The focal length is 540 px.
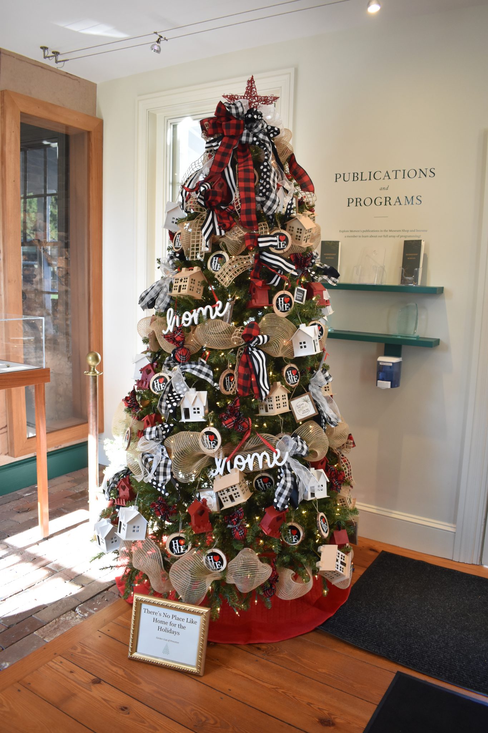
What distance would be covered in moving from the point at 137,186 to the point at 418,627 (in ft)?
9.50

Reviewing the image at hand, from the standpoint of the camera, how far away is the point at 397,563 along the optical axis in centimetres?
257

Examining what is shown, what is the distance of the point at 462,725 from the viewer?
1.63 meters

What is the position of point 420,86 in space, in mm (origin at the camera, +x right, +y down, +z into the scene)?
(804, -1278, 2484)

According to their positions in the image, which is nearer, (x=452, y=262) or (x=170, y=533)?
(x=170, y=533)

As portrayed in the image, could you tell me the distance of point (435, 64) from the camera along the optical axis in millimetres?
2436

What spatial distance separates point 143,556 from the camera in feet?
6.42

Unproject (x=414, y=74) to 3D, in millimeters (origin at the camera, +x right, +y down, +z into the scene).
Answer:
(780, -1332, 2490)

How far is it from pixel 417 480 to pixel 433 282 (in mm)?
966

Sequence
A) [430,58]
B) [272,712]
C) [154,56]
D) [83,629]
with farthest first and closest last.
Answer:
[154,56] → [430,58] → [83,629] → [272,712]

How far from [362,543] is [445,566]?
404 millimetres

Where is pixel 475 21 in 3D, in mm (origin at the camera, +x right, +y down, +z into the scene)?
(991, -1478, 2334)

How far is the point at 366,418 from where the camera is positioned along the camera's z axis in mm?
2795

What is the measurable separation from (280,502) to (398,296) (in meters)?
1.29

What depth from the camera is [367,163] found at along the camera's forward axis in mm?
2654

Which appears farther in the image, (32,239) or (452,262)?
(32,239)

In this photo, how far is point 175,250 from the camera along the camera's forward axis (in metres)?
2.07

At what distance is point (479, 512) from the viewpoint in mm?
2541

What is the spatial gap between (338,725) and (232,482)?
0.78 m

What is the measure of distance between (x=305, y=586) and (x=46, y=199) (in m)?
2.74

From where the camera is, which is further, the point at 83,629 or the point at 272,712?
the point at 83,629

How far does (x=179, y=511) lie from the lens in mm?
1986

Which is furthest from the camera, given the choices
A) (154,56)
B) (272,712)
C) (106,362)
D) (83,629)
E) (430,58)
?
(106,362)
